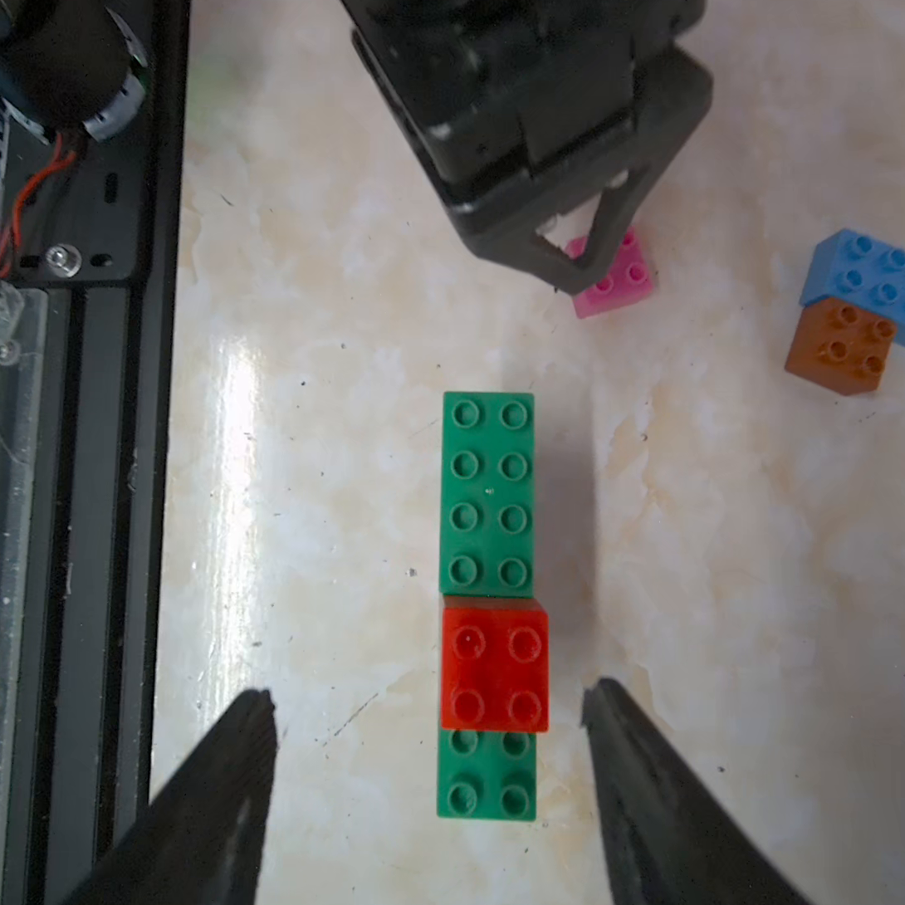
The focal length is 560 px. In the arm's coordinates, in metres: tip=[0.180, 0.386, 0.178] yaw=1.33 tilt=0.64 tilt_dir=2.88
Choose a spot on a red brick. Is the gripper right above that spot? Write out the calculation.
Red brick: at (494, 667)
Where the gripper would land: (429, 592)
Error right in the picture ≈ 0.018 m
Error up in the picture ≈ -0.008 m
Picture right, in the arm's axes = (cos(yaw), sin(yaw)) = (cos(1.33), sin(1.33)) = (0.238, 0.971)
Picture up, in the arm's axes = (-sin(yaw), cos(yaw)) = (-0.971, 0.238)
Move = error right * picture right + error up * picture up = 0.018 * (0.238, 0.971) + (-0.008) * (-0.971, 0.238) = (0.012, 0.016) m
Goal = tip + move = (0.180, 0.386) + (0.012, 0.016) = (0.192, 0.402) m
Distance to move = sqrt(0.012^2 + 0.016^2) = 0.02000 m
Lined up (within 0.02 m)? 0.02000 >= 0.02, so no
